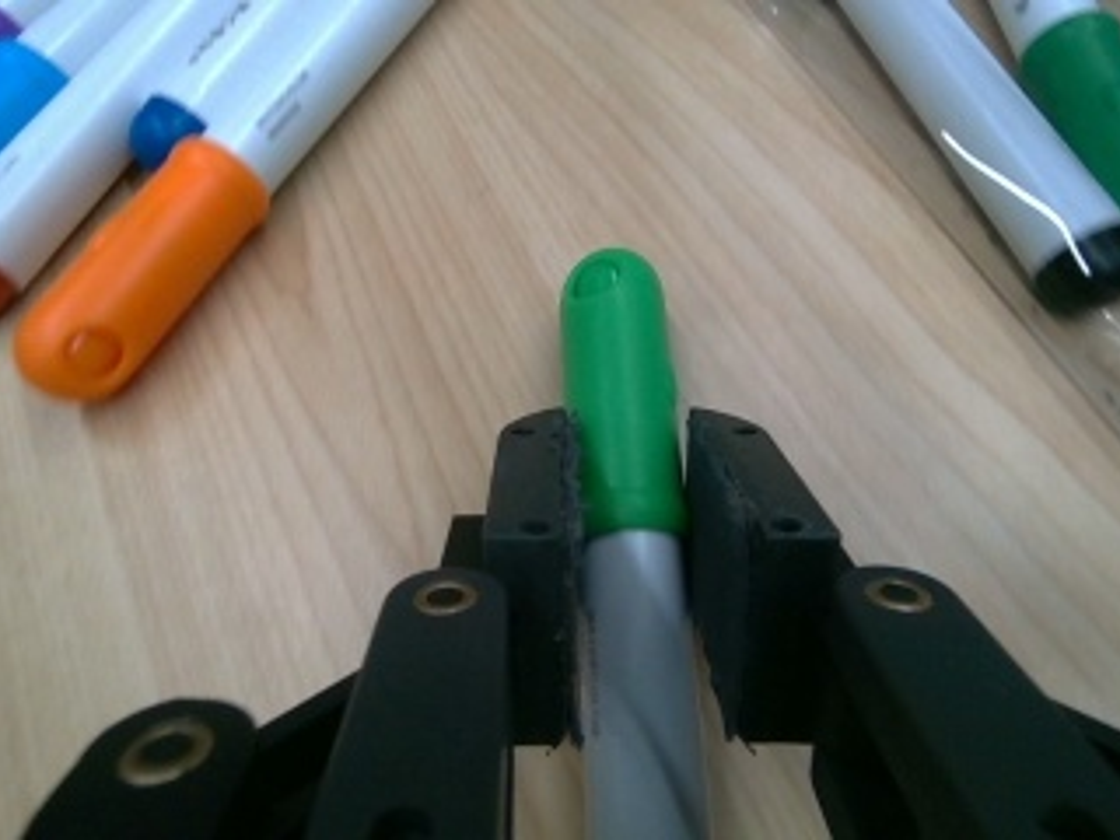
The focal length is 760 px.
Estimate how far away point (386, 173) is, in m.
0.143
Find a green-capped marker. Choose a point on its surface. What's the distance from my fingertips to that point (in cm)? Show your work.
Where the fingertips would meet: at (625, 479), depth ≈ 11.2 cm
Green-capped marker: at (621, 369), depth ≈ 9.7 cm
Ahead = object depth − fingertip depth = 9.7 − 11.2 = -1.5 cm
Right of the fingertips ≈ -0.2 cm
Down from the fingertips ≈ -1.5 cm
Distance = √(ahead² + right² + down²) = √((-1.5)² + (-0.2)² + (-1.5)²) = 2.1 cm
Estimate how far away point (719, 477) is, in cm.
8.1
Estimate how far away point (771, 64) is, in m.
0.155
